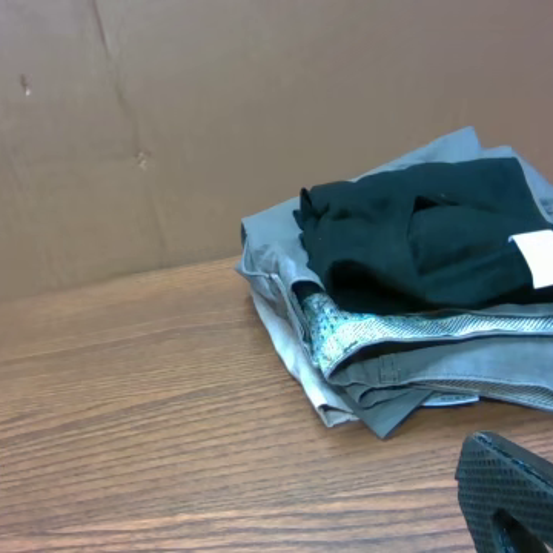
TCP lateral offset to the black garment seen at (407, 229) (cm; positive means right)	12.1
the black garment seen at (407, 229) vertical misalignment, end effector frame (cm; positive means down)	3.9
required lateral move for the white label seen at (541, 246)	right
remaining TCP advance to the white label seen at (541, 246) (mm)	212
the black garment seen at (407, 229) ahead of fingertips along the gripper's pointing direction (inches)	9.6
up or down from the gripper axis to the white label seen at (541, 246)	down
